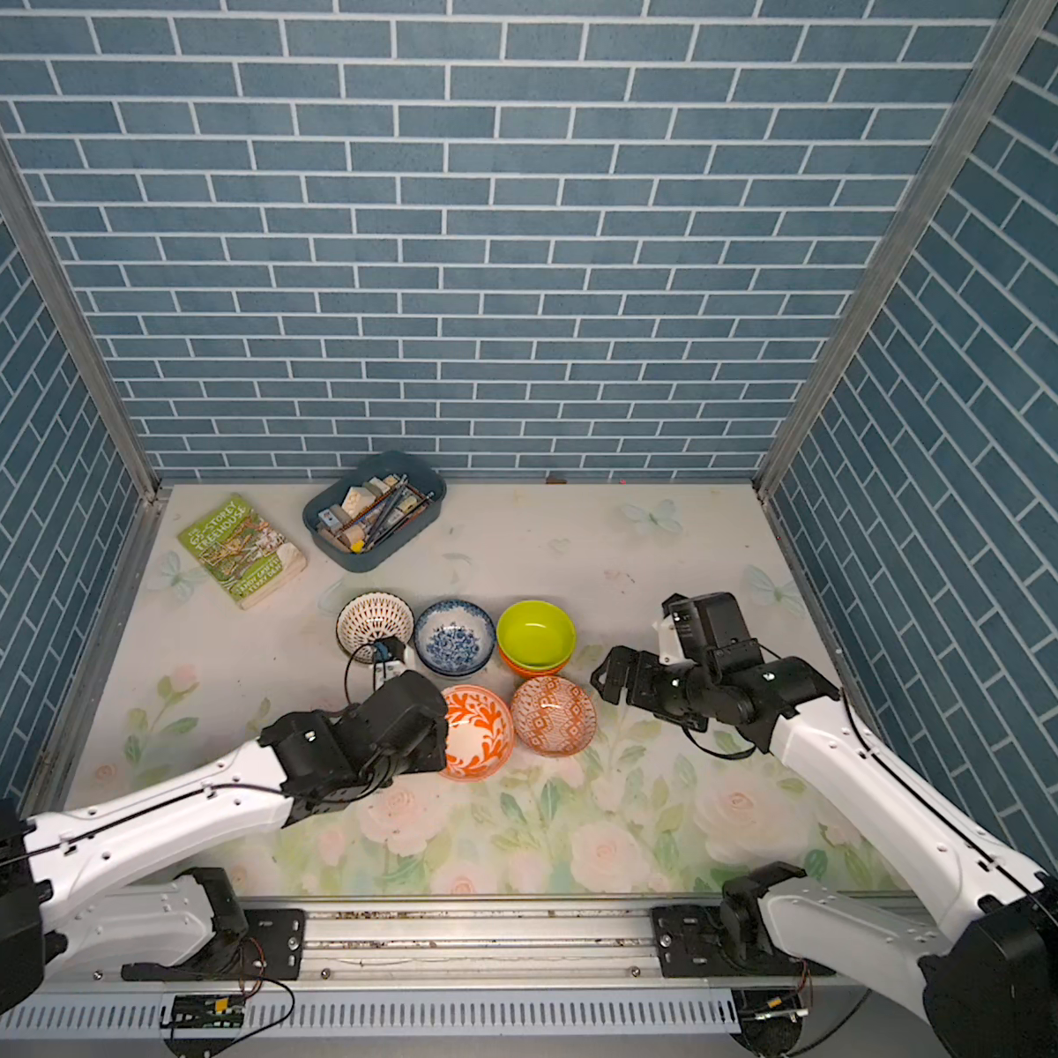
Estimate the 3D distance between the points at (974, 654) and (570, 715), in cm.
49.6
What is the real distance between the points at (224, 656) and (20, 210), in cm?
67.1
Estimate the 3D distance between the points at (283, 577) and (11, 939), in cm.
71.2
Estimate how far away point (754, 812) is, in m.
0.852
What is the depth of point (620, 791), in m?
0.870
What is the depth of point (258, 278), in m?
0.954
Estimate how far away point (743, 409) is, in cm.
114.3
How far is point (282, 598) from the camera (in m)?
1.067
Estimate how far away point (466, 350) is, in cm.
104.7
